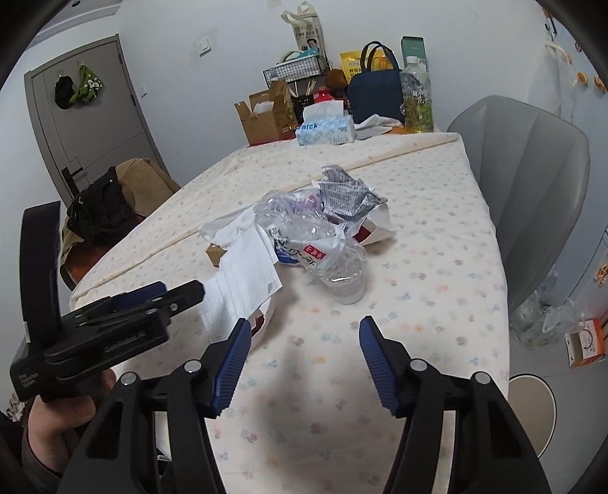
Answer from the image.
- point x=329, y=118 observed depth: 49.1 cm.
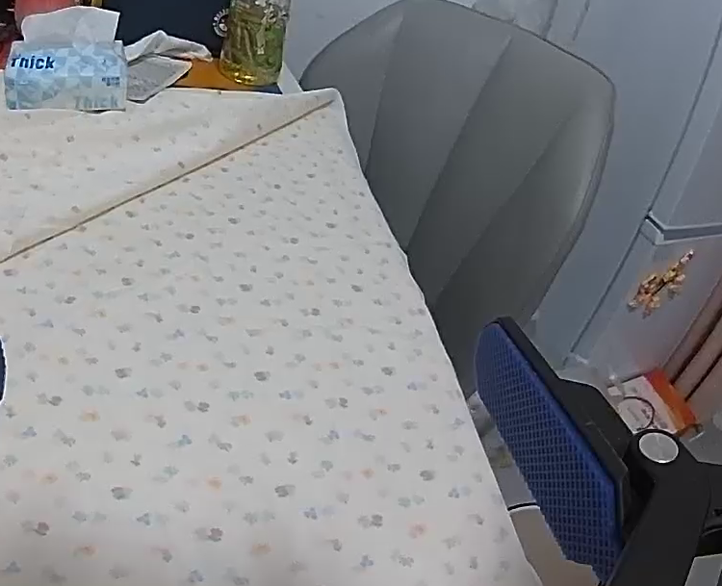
- point x=376, y=361 observed depth: 42.0 cm.
